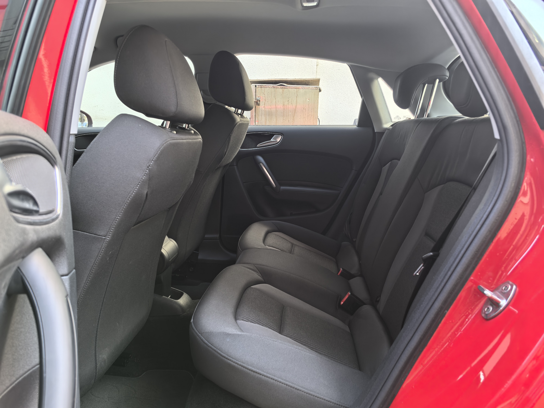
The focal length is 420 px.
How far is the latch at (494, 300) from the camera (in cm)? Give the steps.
Opposite edges: (515, 284), (483, 317)
Physical size ≈ 7.4 cm
Apparent size = √((515 − 483)² + (317 − 284)²) = 46 px
Distance from the camera = focal length × physical size / apparent size = 420 × 7.4 / 46 = 67.6 cm
